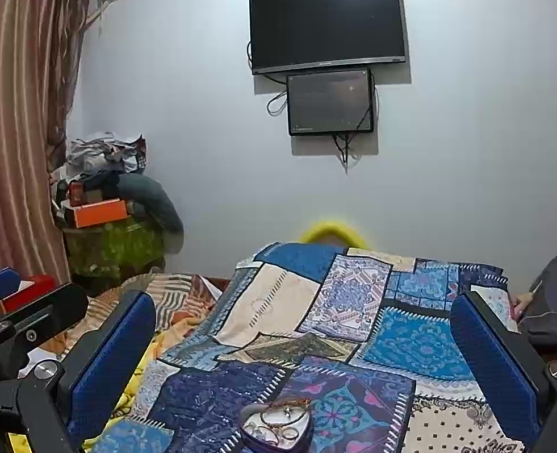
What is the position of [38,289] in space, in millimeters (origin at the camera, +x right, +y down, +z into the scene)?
(-956, 268, 1148)

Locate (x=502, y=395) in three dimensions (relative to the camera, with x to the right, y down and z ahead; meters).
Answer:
(0.056, 0.045, 0.069)

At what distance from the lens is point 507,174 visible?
1.369 meters

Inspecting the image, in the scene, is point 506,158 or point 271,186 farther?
point 271,186

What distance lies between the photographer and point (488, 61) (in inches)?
49.78

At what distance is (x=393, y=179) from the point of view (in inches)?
61.76

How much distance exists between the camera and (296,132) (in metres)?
1.588

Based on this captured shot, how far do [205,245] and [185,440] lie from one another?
162.0 cm

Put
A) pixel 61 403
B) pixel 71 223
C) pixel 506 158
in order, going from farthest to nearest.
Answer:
1. pixel 71 223
2. pixel 506 158
3. pixel 61 403

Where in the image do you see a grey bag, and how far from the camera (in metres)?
[552,304], 1.182 metres

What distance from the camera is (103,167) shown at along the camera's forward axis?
5.628 ft

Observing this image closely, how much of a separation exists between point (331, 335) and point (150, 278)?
0.889 meters

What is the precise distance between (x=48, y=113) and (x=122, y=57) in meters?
0.606

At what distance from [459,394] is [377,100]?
1.351 metres

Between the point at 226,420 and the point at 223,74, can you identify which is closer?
the point at 226,420

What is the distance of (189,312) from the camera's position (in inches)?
46.80

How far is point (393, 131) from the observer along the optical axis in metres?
1.509

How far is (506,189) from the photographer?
4.550ft
